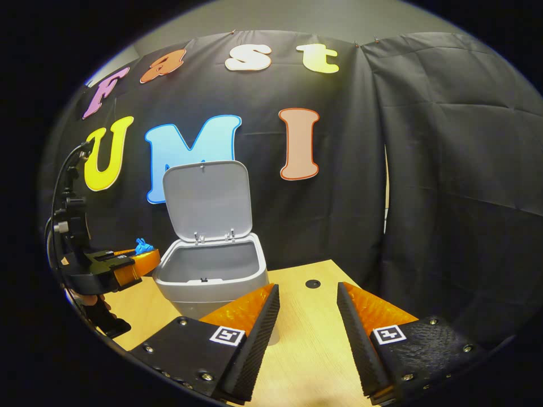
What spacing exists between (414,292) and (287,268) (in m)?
0.572

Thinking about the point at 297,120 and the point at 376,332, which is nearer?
the point at 376,332

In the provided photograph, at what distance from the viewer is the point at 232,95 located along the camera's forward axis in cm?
51.7

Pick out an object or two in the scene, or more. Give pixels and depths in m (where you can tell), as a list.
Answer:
- black cloth wall (453, 169): 0.326 m
- paper (142, 246)

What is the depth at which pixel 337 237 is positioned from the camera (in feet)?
2.358

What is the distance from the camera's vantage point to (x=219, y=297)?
22.5 cm

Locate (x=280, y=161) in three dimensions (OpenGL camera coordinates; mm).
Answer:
(28, 160, -600)

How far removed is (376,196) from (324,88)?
546 millimetres

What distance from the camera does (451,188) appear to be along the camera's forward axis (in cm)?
34.6

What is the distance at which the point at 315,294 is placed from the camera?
527mm

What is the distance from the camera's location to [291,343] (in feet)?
1.079

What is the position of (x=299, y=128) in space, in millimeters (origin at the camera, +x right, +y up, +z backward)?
(87, 300, -578)

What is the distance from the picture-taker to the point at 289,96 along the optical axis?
1.815ft

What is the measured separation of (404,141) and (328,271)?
0.641 meters

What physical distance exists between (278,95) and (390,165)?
20.24 inches

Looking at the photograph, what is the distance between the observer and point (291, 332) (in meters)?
0.373

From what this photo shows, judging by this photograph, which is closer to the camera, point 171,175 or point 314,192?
point 171,175

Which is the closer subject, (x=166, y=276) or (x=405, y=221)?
(x=166, y=276)
